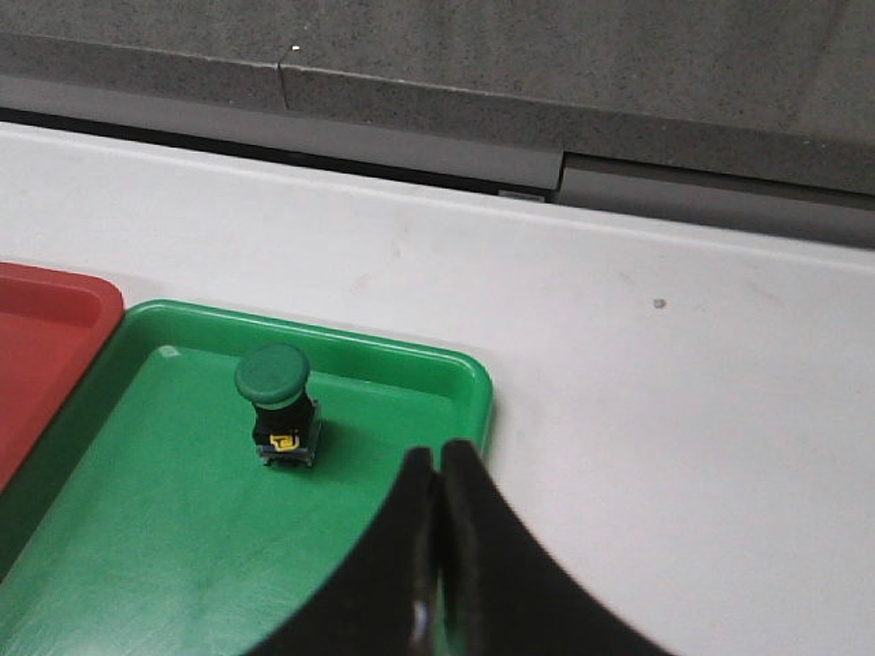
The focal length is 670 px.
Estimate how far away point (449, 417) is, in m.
0.42
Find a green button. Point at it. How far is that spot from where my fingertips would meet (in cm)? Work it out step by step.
Where the fingertips would meet: pixel (450, 496), depth: about 11.7 cm
Green button: pixel (271, 375), depth: about 34.8 cm
Ahead = object depth - fingertip depth = 34.8 - 11.7 = 23.1 cm
Right of the fingertips: about -8.7 cm
Down from the fingertips: about 0.1 cm
Total distance = sqrt(ahead^2 + right^2 + down^2) = sqrt(23.1^2 + (-8.7)^2 + 0.1^2) = 24.7 cm
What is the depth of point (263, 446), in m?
0.38
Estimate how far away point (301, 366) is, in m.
0.35
